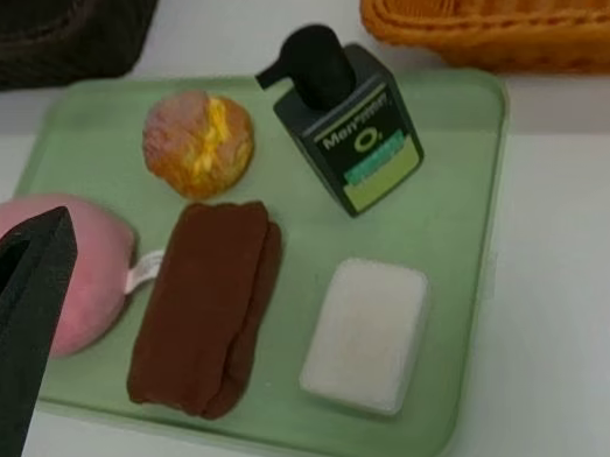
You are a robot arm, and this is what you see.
> If you faced the camera, which of your ears, right or left, would be farther from the pink plush peach?
Left.
> If the pink plush peach were spun around to face directly toward the white soap bar, which side of the picture would it be facing, right or left?
Right.
> Ranked by vertical place in the image, with rank 1 nearest the top edge, which of the white soap bar or the pink plush peach has the higher-numbered rank?
The white soap bar.
> Turn the image upside down: which of the pink plush peach or the white soap bar would now appear higher?
The white soap bar.
